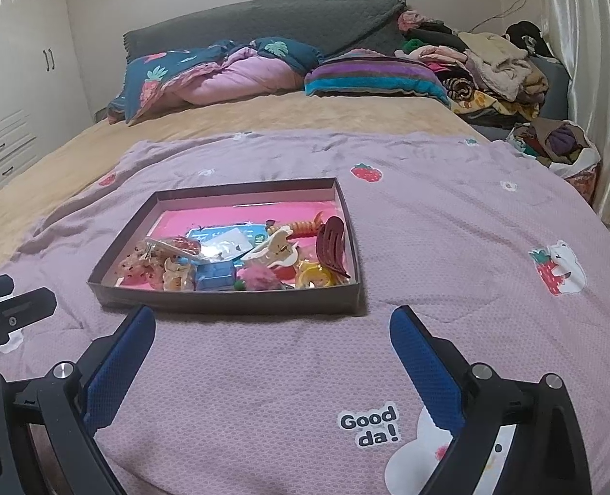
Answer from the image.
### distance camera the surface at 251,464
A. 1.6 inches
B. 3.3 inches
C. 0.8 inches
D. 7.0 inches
D

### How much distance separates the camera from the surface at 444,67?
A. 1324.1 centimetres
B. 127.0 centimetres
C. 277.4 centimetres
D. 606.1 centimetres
B

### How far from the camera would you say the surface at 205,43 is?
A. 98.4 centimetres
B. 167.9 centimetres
B

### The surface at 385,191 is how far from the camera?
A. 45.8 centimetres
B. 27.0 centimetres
A

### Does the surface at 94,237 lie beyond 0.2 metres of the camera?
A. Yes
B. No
A

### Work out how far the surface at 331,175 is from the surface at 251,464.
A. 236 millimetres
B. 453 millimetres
B

